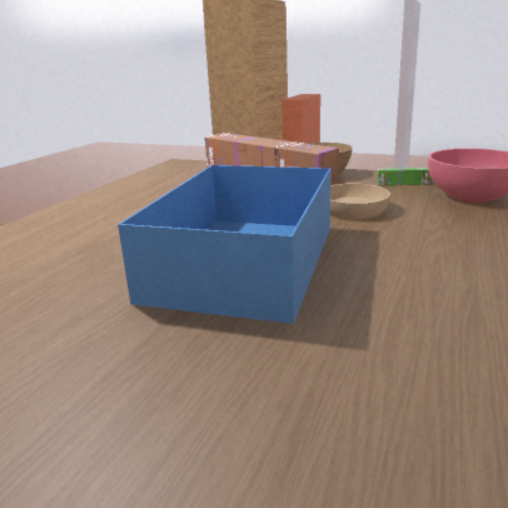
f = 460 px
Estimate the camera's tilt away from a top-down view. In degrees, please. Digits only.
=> 66
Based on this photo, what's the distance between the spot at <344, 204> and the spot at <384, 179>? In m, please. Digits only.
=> 0.157
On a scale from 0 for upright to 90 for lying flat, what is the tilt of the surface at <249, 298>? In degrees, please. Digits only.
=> 0
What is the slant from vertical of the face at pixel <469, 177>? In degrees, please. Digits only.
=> 8
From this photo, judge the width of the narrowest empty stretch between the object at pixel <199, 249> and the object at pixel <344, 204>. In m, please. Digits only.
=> 0.029
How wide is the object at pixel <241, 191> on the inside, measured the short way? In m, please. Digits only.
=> 0.130
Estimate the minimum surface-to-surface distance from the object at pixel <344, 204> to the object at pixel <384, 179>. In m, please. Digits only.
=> 0.071
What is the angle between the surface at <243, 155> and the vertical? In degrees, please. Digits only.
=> 0
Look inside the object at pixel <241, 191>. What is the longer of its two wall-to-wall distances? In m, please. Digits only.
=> 0.187
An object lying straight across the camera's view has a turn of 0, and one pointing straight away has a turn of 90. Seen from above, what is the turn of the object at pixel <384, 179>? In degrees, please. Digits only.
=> 5
